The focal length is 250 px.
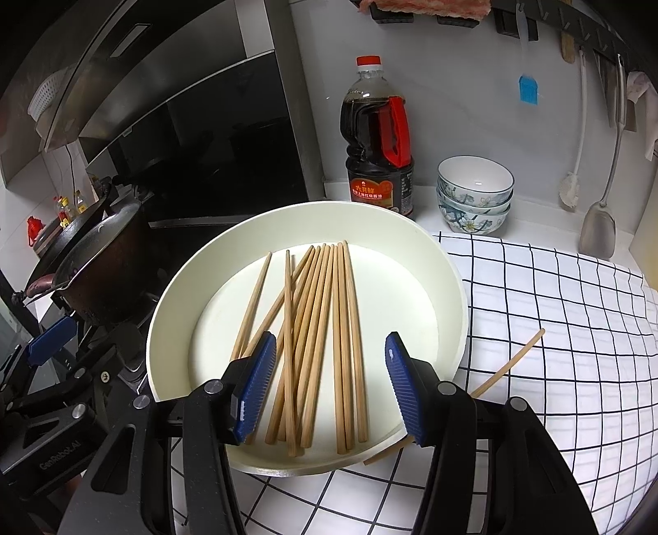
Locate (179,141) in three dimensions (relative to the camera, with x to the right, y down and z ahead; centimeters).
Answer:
(-30.2, -27.9, 38.5)

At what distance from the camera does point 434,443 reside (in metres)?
0.059

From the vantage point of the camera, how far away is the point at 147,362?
0.167 m

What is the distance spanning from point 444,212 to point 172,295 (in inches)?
14.43

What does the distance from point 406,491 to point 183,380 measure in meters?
0.224

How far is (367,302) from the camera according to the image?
0.255 m

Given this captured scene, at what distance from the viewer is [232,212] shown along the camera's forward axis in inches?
18.98

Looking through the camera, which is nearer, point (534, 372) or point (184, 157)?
point (534, 372)

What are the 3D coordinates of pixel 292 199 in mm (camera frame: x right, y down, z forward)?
(-66, -140, 417)

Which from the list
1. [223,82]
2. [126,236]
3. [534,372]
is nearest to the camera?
[534,372]

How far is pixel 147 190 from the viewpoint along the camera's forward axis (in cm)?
52.1

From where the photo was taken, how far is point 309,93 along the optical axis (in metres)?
0.343

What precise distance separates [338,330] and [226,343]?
4.66 inches

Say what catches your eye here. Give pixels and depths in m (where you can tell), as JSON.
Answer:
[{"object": "white basin", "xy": [448, 263], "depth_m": 0.198}, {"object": "checked cloth", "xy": [554, 329]}]

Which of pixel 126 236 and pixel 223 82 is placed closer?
pixel 126 236

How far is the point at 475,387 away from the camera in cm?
19.2

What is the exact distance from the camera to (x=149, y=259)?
27.9 cm

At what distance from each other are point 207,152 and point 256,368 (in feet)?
1.497
